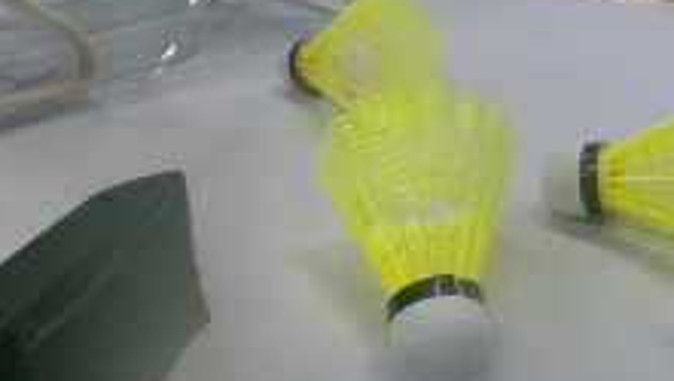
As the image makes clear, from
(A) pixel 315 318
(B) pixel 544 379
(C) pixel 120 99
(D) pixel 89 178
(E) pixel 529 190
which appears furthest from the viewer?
(C) pixel 120 99

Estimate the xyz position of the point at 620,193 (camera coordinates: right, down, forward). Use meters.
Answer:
(0.094, 0.001, 0.209)

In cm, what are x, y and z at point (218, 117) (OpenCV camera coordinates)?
(-5.5, -3.6, 32.9)

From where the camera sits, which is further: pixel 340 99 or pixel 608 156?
pixel 340 99

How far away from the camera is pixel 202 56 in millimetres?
404

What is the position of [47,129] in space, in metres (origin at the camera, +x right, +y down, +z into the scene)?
(-0.132, -0.029, 0.330)

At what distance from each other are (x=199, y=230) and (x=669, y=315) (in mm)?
159

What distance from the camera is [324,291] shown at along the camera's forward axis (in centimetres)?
21.3

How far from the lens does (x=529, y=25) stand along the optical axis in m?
0.42

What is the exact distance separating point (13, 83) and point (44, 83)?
24mm

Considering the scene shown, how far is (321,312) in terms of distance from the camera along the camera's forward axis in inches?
8.07

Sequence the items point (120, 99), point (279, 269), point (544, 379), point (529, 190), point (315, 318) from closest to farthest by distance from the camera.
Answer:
point (544, 379), point (315, 318), point (279, 269), point (529, 190), point (120, 99)

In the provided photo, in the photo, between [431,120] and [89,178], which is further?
[89,178]

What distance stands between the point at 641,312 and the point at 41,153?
25.3 cm

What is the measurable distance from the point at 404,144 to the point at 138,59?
25.0 cm

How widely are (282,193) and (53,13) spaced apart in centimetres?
14.1

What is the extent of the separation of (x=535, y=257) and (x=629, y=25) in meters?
0.26

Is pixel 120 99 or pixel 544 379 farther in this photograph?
pixel 120 99

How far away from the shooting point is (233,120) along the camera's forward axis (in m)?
0.33

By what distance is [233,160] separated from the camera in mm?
292

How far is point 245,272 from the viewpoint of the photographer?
225 millimetres

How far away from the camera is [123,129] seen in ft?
1.07

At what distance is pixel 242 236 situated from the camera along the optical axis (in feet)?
0.80
